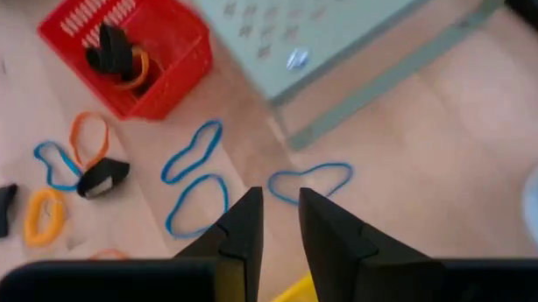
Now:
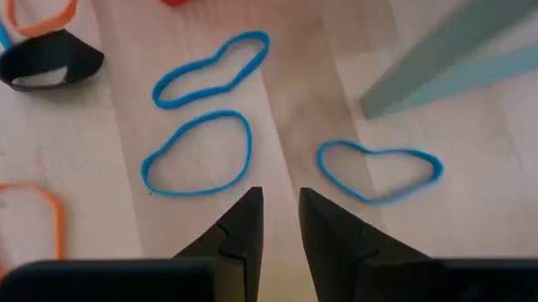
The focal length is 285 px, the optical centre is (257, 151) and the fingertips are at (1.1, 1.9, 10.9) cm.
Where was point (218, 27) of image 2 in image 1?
[189, 124]
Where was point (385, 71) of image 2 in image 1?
[300, 116]
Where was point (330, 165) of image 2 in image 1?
[278, 189]
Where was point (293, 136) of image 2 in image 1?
[251, 176]
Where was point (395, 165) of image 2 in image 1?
[322, 176]
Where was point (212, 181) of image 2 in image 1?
[209, 219]
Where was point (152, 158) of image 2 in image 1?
[171, 216]
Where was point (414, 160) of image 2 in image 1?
[334, 169]
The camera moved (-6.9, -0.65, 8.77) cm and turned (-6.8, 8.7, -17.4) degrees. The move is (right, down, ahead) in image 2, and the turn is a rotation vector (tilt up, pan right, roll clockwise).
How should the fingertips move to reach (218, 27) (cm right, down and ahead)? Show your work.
In image 1: (189, 124)
Lens distortion: small
Without the rotation = (189, 124) rotated by (6.8, -8.7, 17.4) degrees = (157, 60)
Parallax in x = 157 - 218 = -61 px
Pixels from centre = 157 - 257 = -100 px
Depth = (focal length * move right - pixels from centre * move ahead) / parallax = (285 * (-6.9) - (-100) * 8.77) / (-61) = (-1966.5 - (-877)) / (-61) = -1089.5 / (-61) = 17.9 cm
Right of the camera = (x - centre x) * depth / focal length = (218 - 257) * 17.9 / 285 = -2.4 cm
Down from the camera = (y - centre y) * depth / focal length = (27 - 151) * 17.9 / 285 = -7.8 cm
From the fingertips = (right, down, depth) - fingertips = (-2.4, -7.8, 17.9) - (1.1, 1.9, 10.9) = (-3.5, -9.7, 7.0) cm
Would the fingertips close on that exact spot? no
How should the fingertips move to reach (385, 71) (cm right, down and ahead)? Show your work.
In image 1: (300, 116)
Lens distortion: small
Without the rotation = (300, 116) rotated by (6.8, -8.7, 17.4) degrees = (271, 90)
Parallax in x = 271 - 385 = -114 px
Pixels from centre = 271 - 257 = 14 px
Depth = (focal length * move right - pixels from centre * move ahead) / parallax = (285 * (-6.9) - 14 * 8.77) / (-114) = (-1966.5 - 122.78) / (-114) = -2089.28 / (-114) = 18.3 cm
Right of the camera = (x - centre x) * depth / focal length = (385 - 257) * 18.3 / 285 = 8.2 cm
Down from the camera = (y - centre y) * depth / focal length = (71 - 151) * 18.3 / 285 = -5.1 cm
From the fingertips = (right, down, depth) - fingertips = (8.2, -5.1, 18.3) - (1.1, 1.9, 10.9) = (7.1, -7.0, 7.4) cm
Would the fingertips close on that exact spot? no
